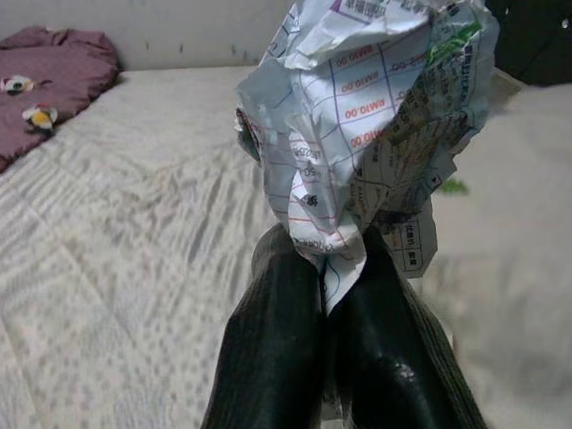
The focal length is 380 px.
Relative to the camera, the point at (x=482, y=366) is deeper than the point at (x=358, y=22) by 25.2 centimetres.
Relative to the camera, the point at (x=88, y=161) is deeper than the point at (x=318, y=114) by 71.2 centimetres.
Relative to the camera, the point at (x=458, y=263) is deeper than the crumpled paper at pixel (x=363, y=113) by 26.0 centimetres.
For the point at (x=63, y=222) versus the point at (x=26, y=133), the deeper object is the point at (x=26, y=133).
